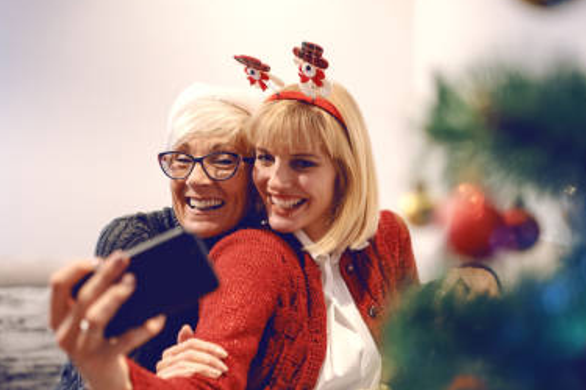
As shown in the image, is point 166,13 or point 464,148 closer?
point 464,148

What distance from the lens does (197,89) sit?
139cm

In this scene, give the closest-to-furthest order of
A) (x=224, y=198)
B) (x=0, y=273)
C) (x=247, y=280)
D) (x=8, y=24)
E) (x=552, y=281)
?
(x=552, y=281), (x=247, y=280), (x=224, y=198), (x=0, y=273), (x=8, y=24)

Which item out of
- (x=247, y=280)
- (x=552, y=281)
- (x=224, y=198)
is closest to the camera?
(x=552, y=281)

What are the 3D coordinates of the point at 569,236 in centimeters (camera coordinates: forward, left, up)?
(45, -20, -3)

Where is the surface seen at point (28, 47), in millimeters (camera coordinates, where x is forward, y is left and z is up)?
(3059, 1129, 631)

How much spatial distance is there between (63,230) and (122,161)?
0.40 metres

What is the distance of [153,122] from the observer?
3.09 metres

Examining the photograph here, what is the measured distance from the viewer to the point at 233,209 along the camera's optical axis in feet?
4.29

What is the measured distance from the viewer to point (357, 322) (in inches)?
43.5

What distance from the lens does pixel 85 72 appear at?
3.07 metres

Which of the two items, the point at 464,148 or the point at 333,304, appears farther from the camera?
the point at 333,304

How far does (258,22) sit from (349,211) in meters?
2.10

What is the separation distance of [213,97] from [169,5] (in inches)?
73.3

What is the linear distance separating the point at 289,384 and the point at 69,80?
2.40 metres

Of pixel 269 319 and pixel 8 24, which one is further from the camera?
pixel 8 24

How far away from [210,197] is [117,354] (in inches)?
25.5

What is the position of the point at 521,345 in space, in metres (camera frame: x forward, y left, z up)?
(0.42, -0.15, -0.10)

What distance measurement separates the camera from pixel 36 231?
3083 mm

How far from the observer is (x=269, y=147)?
116cm

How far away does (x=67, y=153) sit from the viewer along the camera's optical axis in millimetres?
3067

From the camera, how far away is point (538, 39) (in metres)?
0.43

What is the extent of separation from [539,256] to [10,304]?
1898 millimetres
